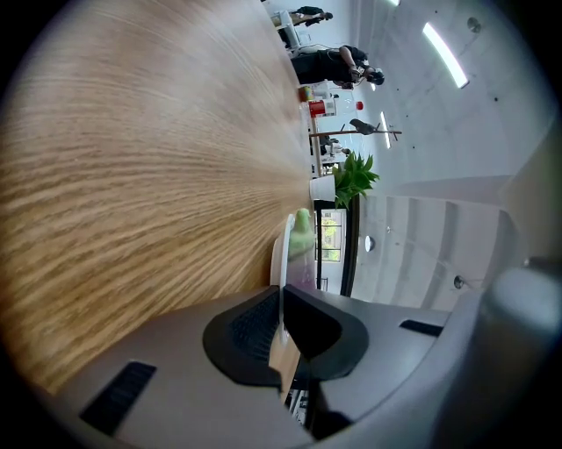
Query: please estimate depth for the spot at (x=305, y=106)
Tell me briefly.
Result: I'd estimate 35.0 centimeters.
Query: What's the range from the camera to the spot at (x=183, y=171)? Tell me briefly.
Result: 5.1 centimeters, roughly.
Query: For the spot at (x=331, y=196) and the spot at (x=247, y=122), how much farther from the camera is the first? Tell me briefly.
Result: Estimated 35.8 centimeters.
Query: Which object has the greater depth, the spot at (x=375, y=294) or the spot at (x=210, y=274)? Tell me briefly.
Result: It's the spot at (x=375, y=294).
